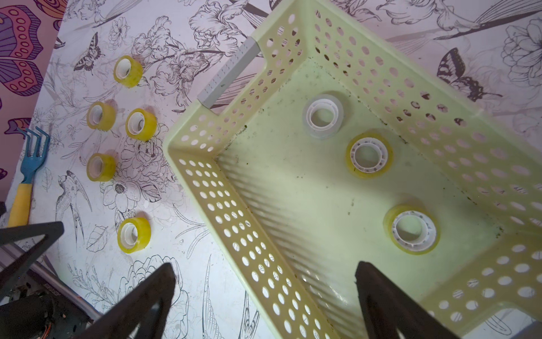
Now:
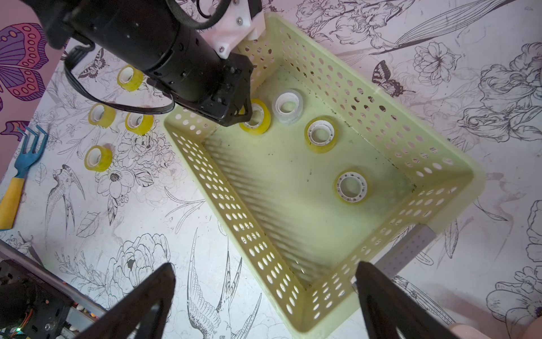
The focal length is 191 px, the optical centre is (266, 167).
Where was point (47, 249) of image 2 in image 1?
[60, 261]
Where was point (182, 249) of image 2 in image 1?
[195, 276]
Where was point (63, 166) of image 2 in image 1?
[68, 172]
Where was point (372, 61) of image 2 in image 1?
[438, 49]
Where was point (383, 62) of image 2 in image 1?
[454, 50]
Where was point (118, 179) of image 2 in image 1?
[123, 191]
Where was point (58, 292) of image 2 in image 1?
[73, 307]
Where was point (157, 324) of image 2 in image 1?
on the gripper
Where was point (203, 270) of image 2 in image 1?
[219, 303]
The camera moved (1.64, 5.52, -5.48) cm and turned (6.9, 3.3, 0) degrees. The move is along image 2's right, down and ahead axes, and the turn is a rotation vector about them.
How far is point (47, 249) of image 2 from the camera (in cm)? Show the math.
In image 1: (60, 261)
Lens distortion: small, but non-square pixels can throw off triangulation
Depth ≈ 36.3 cm
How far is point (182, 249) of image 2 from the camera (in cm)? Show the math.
In image 1: (195, 276)
Lens distortion: small, but non-square pixels can throw off triangulation
Depth ≈ 29.8 cm
